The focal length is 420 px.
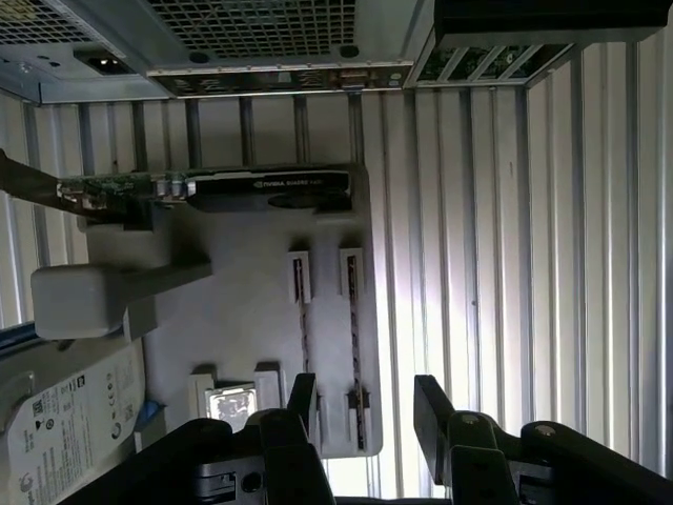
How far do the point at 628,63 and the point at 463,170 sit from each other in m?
0.139

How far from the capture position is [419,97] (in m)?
0.293

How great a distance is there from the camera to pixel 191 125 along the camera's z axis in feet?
0.974

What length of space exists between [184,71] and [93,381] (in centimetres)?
18.9

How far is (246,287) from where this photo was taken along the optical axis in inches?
11.72

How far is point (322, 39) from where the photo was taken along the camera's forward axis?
20.7 cm

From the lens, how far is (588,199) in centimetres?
30.0

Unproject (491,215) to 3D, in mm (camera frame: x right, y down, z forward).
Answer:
(112, -30, 300)

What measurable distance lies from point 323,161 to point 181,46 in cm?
11.8

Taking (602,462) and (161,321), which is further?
(161,321)

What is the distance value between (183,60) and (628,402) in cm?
38.5

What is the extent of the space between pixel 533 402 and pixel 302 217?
0.222 metres

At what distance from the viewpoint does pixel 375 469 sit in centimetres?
31.7

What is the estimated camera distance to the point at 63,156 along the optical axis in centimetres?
29.9

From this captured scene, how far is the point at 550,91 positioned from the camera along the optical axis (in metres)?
0.293

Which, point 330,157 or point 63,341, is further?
point 330,157

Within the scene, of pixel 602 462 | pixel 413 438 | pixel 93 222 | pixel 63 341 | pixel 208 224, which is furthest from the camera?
pixel 413 438

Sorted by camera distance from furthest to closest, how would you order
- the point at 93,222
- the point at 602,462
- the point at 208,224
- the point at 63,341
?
the point at 208,224 → the point at 93,222 → the point at 63,341 → the point at 602,462

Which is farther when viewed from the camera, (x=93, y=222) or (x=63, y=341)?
(x=93, y=222)

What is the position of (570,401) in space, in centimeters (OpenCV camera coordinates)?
(17.7, 11.0, 31.2)

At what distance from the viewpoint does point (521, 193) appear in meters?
0.299

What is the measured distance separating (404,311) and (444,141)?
0.414 ft

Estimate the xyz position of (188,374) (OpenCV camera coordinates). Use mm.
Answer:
(-109, 86, 303)
